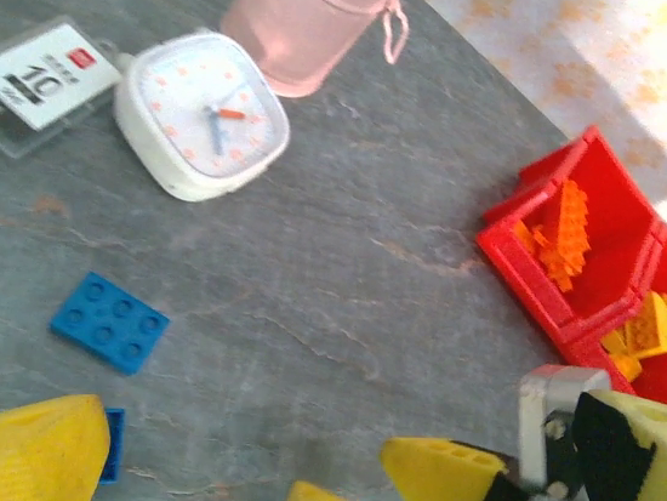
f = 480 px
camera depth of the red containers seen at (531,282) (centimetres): 40
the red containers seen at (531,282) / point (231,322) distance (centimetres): 25
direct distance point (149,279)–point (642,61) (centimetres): 56
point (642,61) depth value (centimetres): 53
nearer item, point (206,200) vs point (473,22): point (206,200)
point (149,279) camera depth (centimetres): 28
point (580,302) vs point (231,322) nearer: point (231,322)
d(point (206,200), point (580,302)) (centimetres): 33
